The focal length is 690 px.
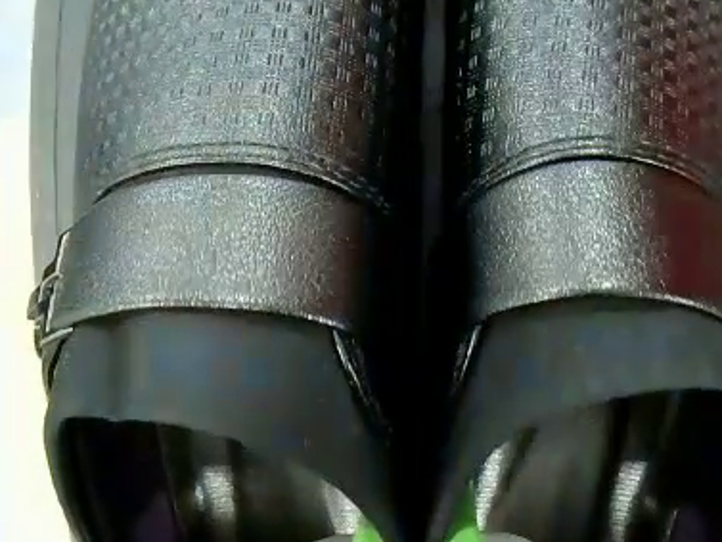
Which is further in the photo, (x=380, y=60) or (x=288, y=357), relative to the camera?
(x=380, y=60)

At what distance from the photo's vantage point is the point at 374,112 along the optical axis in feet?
0.39

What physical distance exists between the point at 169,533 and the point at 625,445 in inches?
3.69

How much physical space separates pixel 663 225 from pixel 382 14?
0.205 ft

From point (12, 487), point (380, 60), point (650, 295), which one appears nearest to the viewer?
point (650, 295)

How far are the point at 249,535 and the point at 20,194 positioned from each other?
0.812ft

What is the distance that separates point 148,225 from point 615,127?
7.5cm

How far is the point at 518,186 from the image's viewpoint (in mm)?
108

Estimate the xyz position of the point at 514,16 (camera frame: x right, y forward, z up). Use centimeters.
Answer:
(2.6, 11.4, 4.5)

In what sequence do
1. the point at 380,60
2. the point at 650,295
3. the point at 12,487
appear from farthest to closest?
the point at 12,487 → the point at 380,60 → the point at 650,295

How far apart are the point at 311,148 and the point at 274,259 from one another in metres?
0.02

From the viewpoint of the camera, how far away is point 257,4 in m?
0.11

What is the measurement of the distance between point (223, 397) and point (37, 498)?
0.25 meters

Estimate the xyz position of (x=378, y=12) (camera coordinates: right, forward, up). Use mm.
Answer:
(3, 120, 47)

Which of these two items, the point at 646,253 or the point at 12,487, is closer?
the point at 646,253

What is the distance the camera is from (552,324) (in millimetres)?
97

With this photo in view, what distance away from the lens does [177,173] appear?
10.8cm

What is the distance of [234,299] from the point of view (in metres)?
0.10

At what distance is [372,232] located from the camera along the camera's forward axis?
114 millimetres

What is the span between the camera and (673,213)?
0.10 meters

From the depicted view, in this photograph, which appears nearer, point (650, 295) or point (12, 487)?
point (650, 295)

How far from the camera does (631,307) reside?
0.306ft

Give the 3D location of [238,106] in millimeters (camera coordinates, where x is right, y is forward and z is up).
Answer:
(-20, 110, 27)
